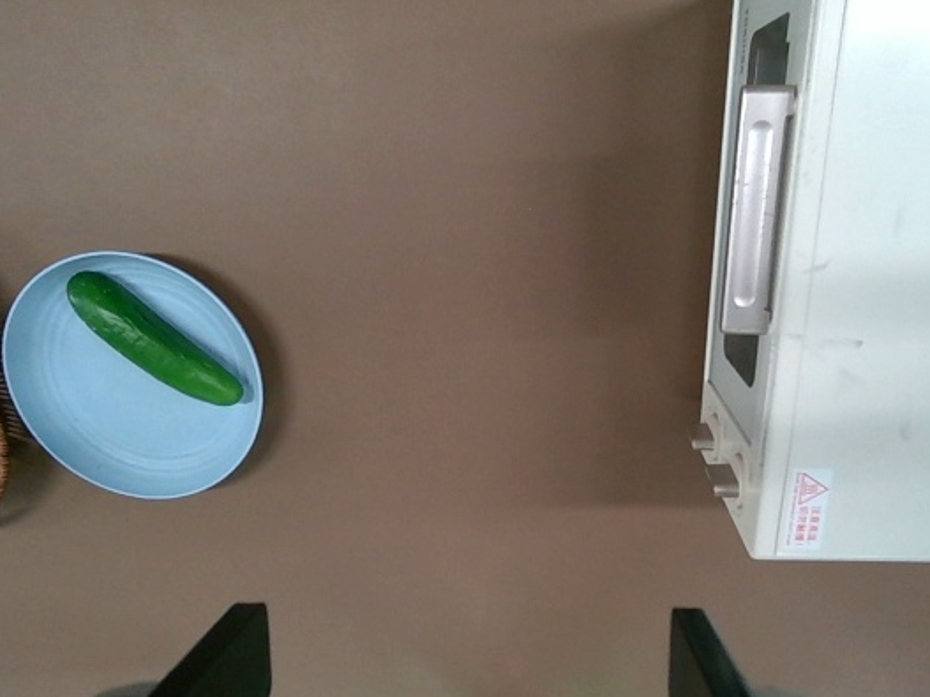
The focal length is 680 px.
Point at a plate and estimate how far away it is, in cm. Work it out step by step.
Position in the image: (142, 440)
Edge pixels: (6, 375), (260, 375)
Apparent span = 260 - 6 = 254 px
Real span ~ 22.4 cm
Distance from the camera = focal length * real span / apparent span = 680 * 22.4 / 254 = 60.0 cm
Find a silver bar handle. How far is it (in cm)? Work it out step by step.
Position in the image: (766, 104)
Edge pixels: (741, 332), (769, 87)
Apparent span = sqrt((769 - 741)**2 + (332 - 87)**2) = 247 px
Real span ~ 13.2 cm
Distance from the camera = focal length * real span / apparent span = 680 * 13.2 / 247 = 36.3 cm
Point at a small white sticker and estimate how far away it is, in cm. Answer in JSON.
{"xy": [812, 484], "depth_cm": 40.2}
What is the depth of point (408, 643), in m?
0.699
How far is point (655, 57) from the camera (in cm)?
51.9
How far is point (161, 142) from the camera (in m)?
0.546
